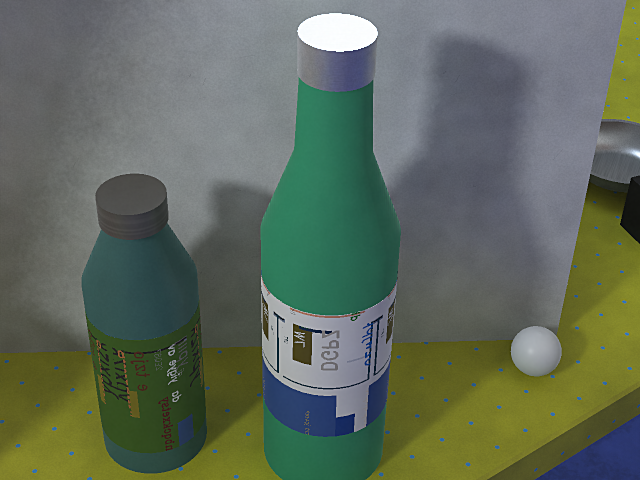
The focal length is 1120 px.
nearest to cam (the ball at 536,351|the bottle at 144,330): the bottle
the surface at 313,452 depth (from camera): 20.5in
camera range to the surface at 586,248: 27.2in
